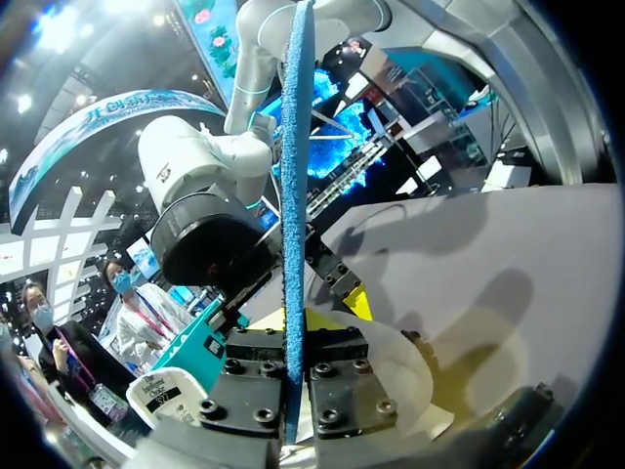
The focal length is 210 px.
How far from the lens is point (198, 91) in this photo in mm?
3619

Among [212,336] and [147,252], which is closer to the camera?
[212,336]

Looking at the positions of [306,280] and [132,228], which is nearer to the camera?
[306,280]

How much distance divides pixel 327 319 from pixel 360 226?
0.557 meters

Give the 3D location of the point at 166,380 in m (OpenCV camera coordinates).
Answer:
(-0.104, 0.110, 0.098)

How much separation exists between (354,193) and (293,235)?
2.446 metres

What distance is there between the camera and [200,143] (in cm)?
20.7

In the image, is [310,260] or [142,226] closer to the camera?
[310,260]

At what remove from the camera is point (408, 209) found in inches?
17.19

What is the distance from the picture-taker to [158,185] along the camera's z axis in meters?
0.169

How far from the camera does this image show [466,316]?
14.0cm

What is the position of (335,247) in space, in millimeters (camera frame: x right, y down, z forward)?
(95, 43, 654)

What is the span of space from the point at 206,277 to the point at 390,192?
101.54 inches

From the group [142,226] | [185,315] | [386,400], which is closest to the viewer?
[386,400]

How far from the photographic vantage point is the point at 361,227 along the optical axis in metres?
0.605

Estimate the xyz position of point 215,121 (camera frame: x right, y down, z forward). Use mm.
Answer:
(-2340, -2910, 4424)

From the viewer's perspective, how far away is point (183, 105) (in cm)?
317.4

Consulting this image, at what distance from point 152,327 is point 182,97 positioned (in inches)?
182.28

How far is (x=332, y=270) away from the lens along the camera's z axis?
0.510 ft

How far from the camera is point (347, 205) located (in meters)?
2.378

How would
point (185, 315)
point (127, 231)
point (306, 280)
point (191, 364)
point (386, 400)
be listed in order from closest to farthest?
point (386, 400) → point (191, 364) → point (306, 280) → point (185, 315) → point (127, 231)

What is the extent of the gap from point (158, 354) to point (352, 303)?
1.229 m

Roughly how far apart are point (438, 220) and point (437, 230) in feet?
0.093
